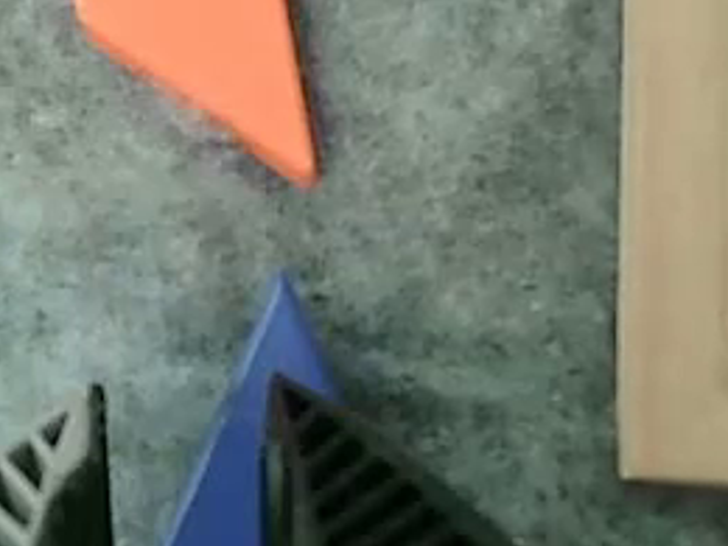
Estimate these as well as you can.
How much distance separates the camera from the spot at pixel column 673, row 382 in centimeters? 14.3 cm.
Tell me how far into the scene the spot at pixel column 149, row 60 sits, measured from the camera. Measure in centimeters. 15.1 cm.
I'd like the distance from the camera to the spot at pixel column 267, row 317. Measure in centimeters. 14.7 cm.
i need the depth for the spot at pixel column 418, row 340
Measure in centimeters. 15.1 cm.
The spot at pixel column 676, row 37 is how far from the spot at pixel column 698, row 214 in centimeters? 2.1 cm.
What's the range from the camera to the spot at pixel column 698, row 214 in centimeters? 14.7 cm.
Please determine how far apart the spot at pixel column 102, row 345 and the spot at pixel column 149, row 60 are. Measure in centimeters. 3.5 cm.
